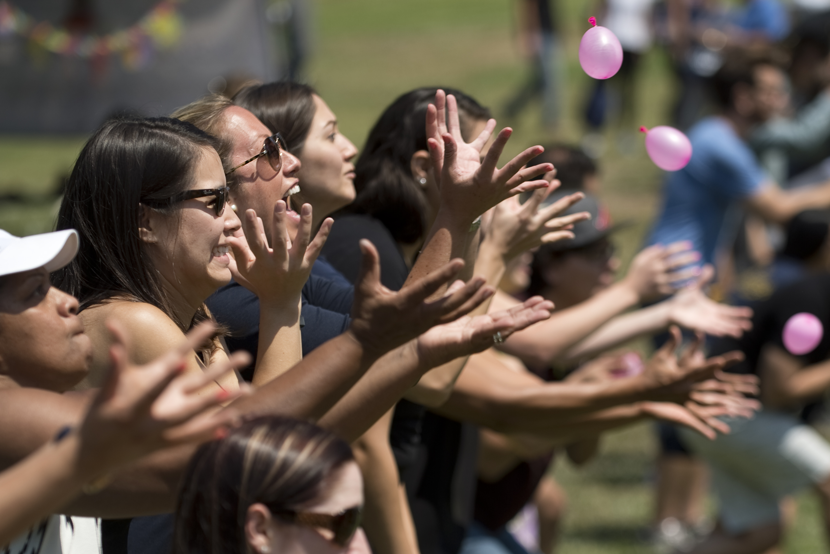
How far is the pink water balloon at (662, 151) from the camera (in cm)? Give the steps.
Endpoints: (646, 148), (692, 148)
True size ≈ 12.7 cm
Size in pixels = 692 - 646 = 46 px
Focal length ≈ 1960 px
Depth = focal length × true size / size in pixels = 1960 × 12.7 / 46 = 541.1 cm
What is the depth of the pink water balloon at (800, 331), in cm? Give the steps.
Endpoints: (802, 312), (802, 354)
True size ≈ 17.6 cm
Size in pixels = 354 - 312 = 42 px
Depth = focal length × true size / size in pixels = 1960 × 17.6 / 42 = 821.3 cm
